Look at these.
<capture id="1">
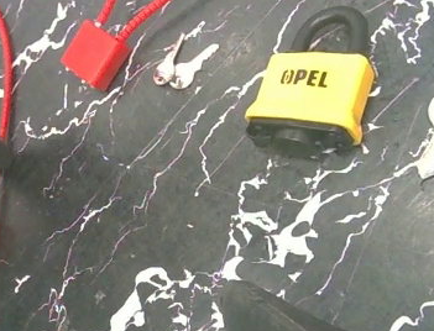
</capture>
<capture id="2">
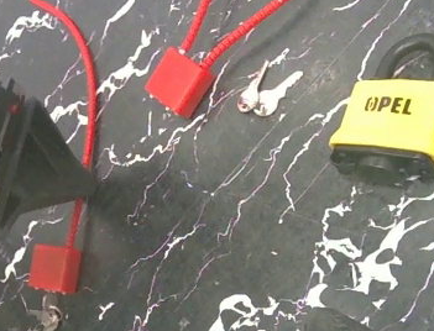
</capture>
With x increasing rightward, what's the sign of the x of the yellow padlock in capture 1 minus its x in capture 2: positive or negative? Negative
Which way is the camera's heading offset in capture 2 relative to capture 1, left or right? Left
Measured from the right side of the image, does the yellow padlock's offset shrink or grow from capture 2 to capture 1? Grow
